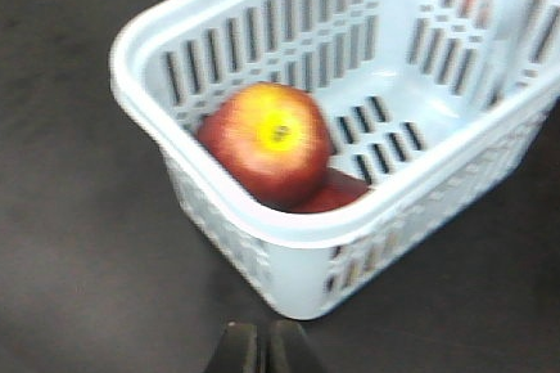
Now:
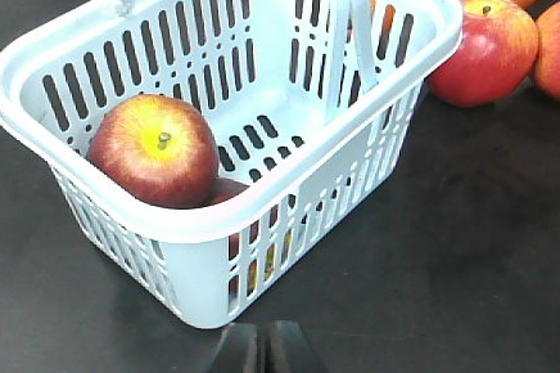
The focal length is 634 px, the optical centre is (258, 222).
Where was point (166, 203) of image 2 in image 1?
[275, 199]
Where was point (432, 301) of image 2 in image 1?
[538, 318]
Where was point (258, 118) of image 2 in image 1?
[370, 100]
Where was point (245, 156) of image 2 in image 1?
[351, 139]
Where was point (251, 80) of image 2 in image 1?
[367, 58]
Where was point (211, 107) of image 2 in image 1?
[322, 85]
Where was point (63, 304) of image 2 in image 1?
[160, 275]
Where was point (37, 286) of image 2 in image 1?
[137, 254]
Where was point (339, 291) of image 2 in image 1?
[438, 295]
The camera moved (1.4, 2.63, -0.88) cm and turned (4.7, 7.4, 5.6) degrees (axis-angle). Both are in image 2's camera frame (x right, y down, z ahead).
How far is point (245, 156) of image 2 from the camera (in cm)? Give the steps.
Match in image 1: (351, 139)
Lens distortion: small
With the camera's turn undone = (351, 139) rotated by (-4.7, -7.4, -5.6) degrees = (262, 187)
Disparity in y = 187 - 156 = 31 px
Pixels from centre = 187 - 222 = -35 px
Depth = (focal length · move down - pixels from centre · move ahead) / disparity = (634 · 2.63 - (-35) · (-0.88)) / 31 = (1667.42 - 30.8) / 31 = 1636.62 / 31 = 52.8 cm
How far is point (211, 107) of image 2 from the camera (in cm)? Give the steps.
Match in image 1: (322, 85)
Lens distortion: small
With the camera's turn undone = (322, 85) rotated by (-4.7, -7.4, -5.6) degrees = (229, 137)
Disparity in y = 137 - 107 = 30 px
Pixels from centre = 137 - 222 = -85 px
Depth = (focal length · move down - pixels from centre · move ahead) / disparity = (634 · 2.63 - (-85) · (-0.88)) / 30 = (1667.42 - 74.8) / 30 = 1592.62 / 30 = 53.1 cm
